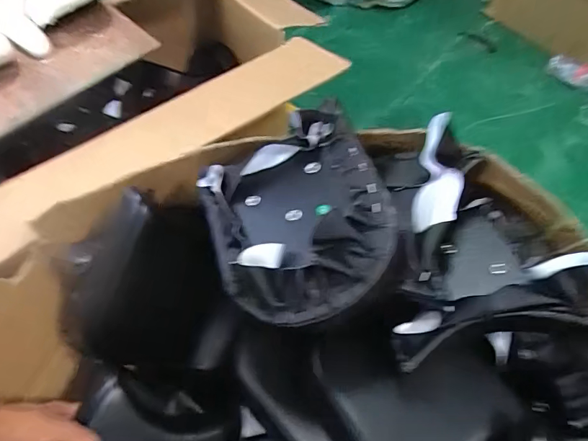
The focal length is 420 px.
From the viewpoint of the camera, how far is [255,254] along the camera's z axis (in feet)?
1.19

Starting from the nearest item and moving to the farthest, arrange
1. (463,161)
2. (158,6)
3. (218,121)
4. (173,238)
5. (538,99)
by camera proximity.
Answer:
(463,161) → (173,238) → (218,121) → (158,6) → (538,99)

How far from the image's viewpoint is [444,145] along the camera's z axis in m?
0.42

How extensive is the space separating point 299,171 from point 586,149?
1041mm

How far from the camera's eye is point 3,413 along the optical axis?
39.2 cm

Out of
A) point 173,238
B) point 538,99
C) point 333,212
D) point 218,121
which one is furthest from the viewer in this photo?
point 538,99

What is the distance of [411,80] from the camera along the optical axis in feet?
4.22

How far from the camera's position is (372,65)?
1.39 metres

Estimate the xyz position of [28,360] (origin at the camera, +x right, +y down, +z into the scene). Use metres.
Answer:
(-0.317, 0.167, 0.513)

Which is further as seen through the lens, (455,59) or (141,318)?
(455,59)

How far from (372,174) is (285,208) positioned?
0.09 m

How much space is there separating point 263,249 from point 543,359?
31.6 cm

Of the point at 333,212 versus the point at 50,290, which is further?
the point at 50,290

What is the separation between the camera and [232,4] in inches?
35.22

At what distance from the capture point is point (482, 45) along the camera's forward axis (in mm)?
1325

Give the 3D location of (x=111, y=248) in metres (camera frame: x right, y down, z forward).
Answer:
(-0.211, 0.032, 0.494)

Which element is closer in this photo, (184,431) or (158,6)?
(184,431)

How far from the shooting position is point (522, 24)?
1252mm

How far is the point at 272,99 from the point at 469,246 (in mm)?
385

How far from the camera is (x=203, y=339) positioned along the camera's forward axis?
525mm

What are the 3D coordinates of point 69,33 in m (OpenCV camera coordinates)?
(-0.390, -0.325, 0.736)

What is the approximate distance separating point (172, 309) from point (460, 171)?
0.36m

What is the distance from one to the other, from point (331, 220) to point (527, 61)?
1.21 m
